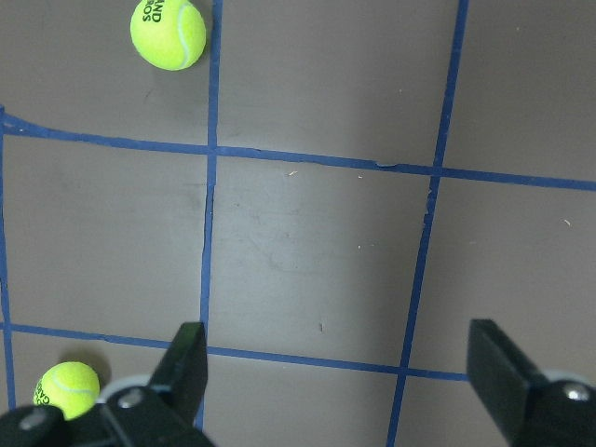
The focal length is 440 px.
Question: Work out how far the spot at pixel (x=226, y=264) is from the camera's viewpoint. (in millimetres)
Answer: 491

Question: What's the distance from my viewpoint to the spot at pixel (x=416, y=126)? (in millimetres)
Answer: 448

Question: Camera-to-spot at pixel (x=78, y=239) range? (in millimetres)
Answer: 491

Question: Depth estimate for the spot at pixel (x=51, y=356), please. (in millimetres)
Answer: 527

